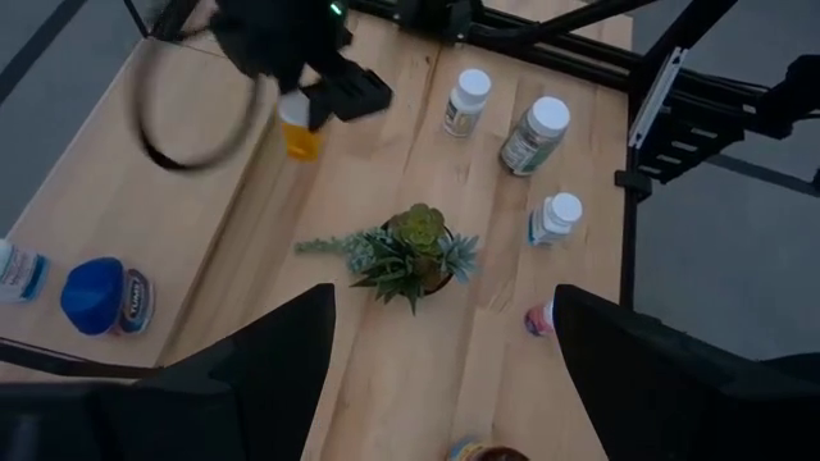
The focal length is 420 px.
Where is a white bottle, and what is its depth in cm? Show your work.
Location: (468, 95)
Endpoints: (452, 133), (480, 70)
Span in the image = sqrt((480 - 452)^2 + (133 - 70)^2) = 69 px
True span ≈ 9.8 cm
Depth = focal length * true span / span in the image = 420 * 9.8 / 69 = 59.7 cm
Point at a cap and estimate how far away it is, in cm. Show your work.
Location: (547, 117)
Endpoints: (535, 102), (563, 130)
Span in the image = sqrt((563 - 535)^2 + (130 - 102)^2) = 40 px
True span ≈ 5.0 cm
Depth = focal length * true span / span in the image = 420 * 5.0 / 40 = 52.5 cm
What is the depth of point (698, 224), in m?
1.63
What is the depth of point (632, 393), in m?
0.08
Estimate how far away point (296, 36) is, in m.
0.33
